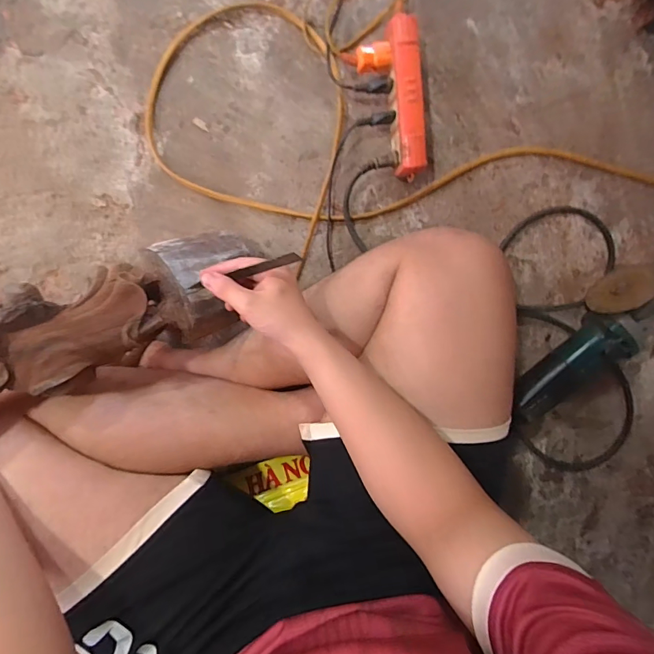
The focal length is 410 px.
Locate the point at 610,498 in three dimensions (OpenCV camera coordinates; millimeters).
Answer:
(446, 270, 651)

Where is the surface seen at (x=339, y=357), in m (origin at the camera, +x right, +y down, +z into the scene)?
(0.012, 0.030, 0.407)

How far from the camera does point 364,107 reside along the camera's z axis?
1.920 ft

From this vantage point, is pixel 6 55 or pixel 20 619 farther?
pixel 6 55

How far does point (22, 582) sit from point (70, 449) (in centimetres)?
12.3

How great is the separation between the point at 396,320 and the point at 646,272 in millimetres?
391

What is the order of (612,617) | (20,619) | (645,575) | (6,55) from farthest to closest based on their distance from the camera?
(645,575) → (6,55) → (20,619) → (612,617)

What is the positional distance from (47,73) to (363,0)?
45.0cm

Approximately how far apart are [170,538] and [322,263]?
1.325 feet

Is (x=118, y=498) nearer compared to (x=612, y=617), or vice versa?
(x=612, y=617)

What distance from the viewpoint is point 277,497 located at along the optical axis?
1.908ft

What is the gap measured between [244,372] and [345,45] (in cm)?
47.0

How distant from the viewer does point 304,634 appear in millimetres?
353

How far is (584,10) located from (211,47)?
1.660ft

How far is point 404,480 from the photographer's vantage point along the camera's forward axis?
0.387 metres

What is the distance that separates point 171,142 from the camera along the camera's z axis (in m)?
0.597

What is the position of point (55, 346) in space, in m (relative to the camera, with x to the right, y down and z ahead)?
(-0.260, 0.019, 0.396)

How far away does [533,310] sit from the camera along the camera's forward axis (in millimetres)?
622

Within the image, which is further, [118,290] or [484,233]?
[484,233]

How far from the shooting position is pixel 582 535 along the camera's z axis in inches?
26.14

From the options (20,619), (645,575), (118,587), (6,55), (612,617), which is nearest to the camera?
(612,617)

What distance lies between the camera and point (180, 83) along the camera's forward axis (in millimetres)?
584

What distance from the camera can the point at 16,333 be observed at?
38.8cm
